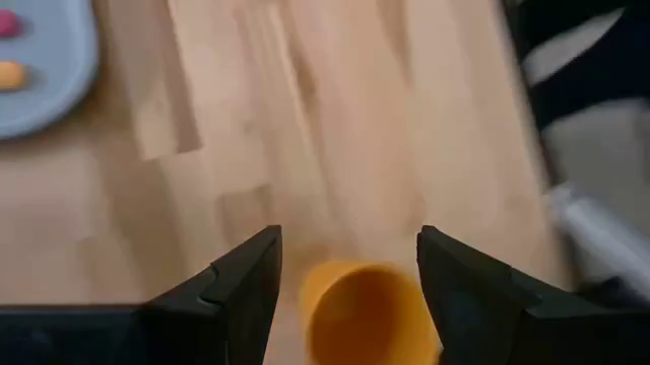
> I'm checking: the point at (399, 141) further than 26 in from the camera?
no
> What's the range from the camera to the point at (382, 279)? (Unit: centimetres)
20.2 cm from the camera.
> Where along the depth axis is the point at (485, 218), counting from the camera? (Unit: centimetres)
The depth is 32.8 cm.
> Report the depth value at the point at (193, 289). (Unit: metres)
Around 0.063 m.
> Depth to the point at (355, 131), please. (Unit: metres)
Depth: 0.295 m.
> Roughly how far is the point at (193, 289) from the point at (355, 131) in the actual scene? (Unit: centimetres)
Around 24.7 cm.
